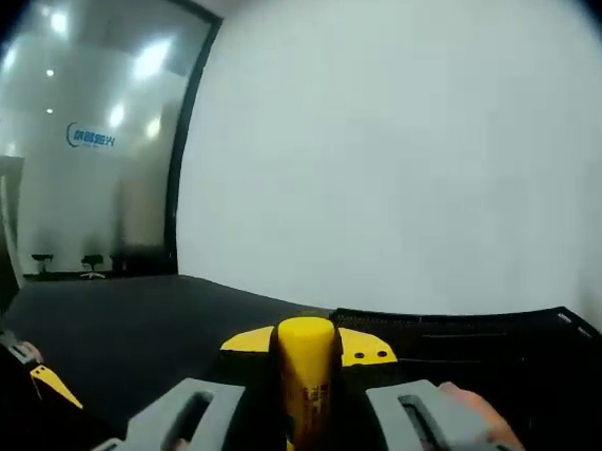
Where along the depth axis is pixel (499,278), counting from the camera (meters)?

It's about 0.286 meters away.

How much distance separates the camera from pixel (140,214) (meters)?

It's 0.750 meters away.

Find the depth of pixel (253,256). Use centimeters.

Pixel (253,256) sits about 60.5 centimeters away.

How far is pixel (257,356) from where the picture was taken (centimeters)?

The camera is 7.5 centimeters from pixel (257,356).

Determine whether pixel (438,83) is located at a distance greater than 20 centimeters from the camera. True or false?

true

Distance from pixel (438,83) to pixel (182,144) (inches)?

Around 39.0 inches.

